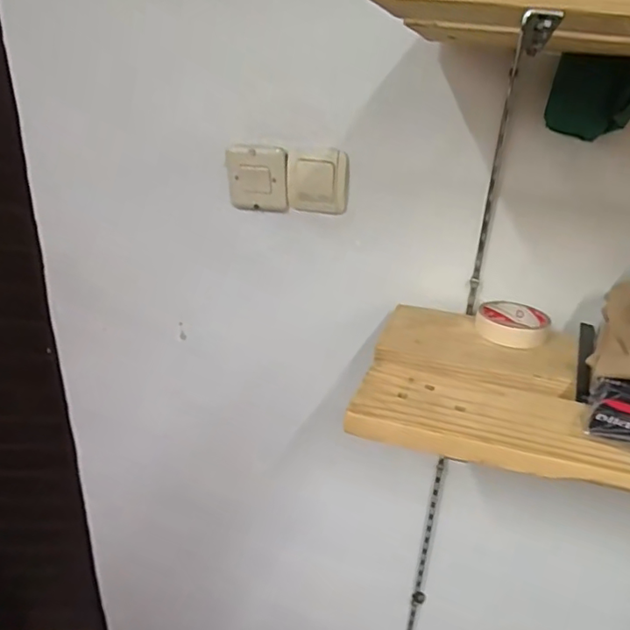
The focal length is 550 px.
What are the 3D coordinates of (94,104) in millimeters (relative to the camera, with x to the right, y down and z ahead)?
(-357, -342, 960)

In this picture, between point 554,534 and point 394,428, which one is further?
point 554,534

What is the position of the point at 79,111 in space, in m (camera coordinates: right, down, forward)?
(-0.373, -0.323, 0.940)

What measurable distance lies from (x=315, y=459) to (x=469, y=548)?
1.064 ft

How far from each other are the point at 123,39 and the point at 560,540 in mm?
1144

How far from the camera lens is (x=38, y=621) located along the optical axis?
1.762 metres

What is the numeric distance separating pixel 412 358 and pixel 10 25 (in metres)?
0.727

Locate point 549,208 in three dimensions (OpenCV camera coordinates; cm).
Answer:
(28.8, -12.9, 65.8)

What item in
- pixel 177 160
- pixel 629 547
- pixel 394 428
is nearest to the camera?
pixel 394 428

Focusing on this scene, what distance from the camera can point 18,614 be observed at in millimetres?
1705

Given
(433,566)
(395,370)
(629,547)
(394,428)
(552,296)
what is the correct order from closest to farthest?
(394,428) < (395,370) < (552,296) < (629,547) < (433,566)

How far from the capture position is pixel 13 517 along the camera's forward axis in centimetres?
159.0

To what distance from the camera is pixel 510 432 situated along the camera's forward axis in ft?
1.494

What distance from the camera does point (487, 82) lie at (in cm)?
62.6

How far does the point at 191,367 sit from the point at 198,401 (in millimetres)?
65

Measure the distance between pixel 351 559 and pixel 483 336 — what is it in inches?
26.69

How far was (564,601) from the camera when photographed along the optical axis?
941 mm

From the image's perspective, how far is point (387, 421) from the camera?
463mm

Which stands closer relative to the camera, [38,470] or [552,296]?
[552,296]

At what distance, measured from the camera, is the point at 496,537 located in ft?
3.093

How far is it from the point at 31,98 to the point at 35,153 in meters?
0.077

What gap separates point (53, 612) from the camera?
1.790 metres

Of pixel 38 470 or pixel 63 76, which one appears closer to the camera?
pixel 63 76
